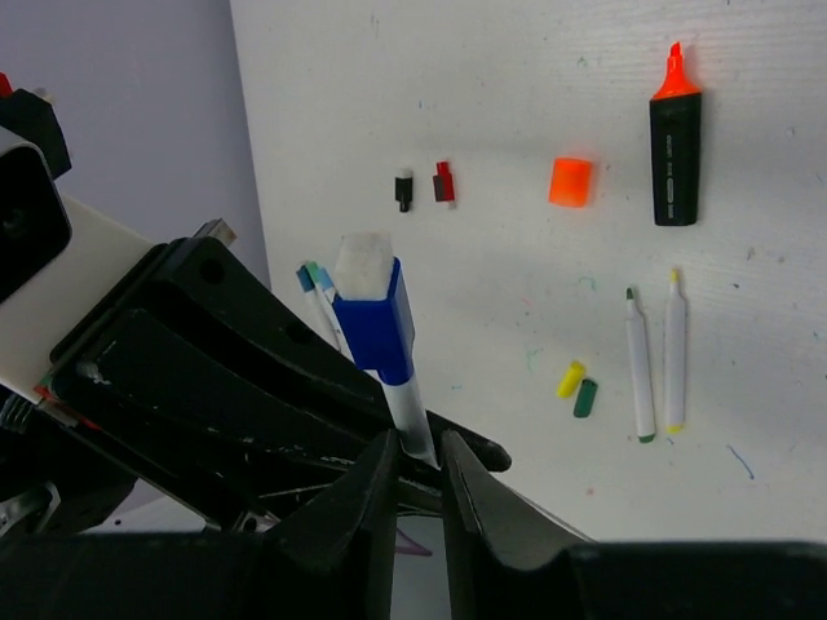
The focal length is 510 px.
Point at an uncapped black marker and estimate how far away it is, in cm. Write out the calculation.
Position in the image: (673, 155)
Edge pixels: (672, 226), (677, 43)
Size in pixels = √((677 − 672)² + (226 − 43)²) = 183 px
Actual size ≈ 9.9 cm
Depth = focal length × actual size ÷ size in pixels = 510 × 9.9 ÷ 183 = 27.6 cm
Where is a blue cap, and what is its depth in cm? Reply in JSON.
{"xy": [375, 323], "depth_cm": 9.9}
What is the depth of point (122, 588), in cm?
3.3
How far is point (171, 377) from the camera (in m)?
0.139
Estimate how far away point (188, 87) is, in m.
0.667
